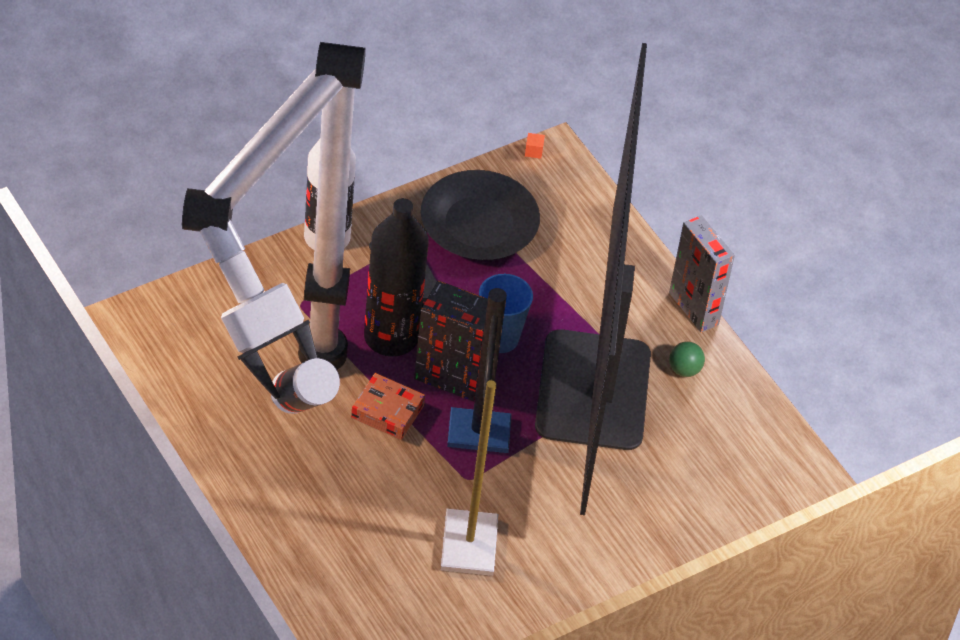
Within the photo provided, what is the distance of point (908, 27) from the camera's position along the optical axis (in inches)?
244.24

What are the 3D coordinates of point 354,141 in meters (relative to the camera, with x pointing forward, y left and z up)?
(5.866, 0.251, 0.357)

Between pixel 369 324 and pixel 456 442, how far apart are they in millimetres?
244

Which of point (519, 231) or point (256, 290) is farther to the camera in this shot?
point (519, 231)

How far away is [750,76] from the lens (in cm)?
607.3

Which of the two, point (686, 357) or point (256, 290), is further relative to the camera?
point (686, 357)

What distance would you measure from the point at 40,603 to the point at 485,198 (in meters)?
1.057

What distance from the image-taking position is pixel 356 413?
4547 mm

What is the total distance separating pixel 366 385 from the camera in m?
4.606

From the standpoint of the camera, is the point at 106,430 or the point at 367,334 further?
the point at 367,334

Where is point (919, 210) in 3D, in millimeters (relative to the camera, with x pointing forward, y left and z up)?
(5871, -880, 219)

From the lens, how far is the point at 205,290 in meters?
4.702

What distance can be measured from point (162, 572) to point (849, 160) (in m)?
2.158

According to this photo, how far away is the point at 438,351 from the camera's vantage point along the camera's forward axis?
4.546 metres

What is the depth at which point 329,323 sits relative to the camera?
4.541 metres

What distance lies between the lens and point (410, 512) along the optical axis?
445.7 cm

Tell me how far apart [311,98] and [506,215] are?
2.685ft
